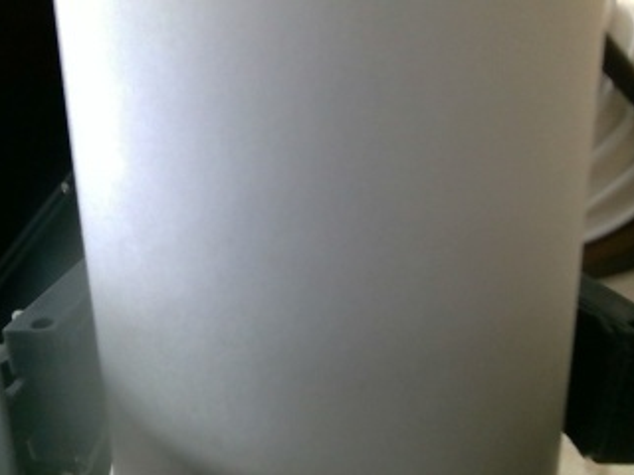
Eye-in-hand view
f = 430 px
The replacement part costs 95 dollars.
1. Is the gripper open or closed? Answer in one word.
Open
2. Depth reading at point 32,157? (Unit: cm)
104.7 centimeters.
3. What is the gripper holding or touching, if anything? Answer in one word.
Cylinder
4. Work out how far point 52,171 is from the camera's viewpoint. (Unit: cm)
It's about 107.1 centimeters away.
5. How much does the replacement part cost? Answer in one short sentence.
The replacement part costs 95 dollars.
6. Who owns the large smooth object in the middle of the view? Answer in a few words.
Can't tell from the photo.
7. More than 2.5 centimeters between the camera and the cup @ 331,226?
yes
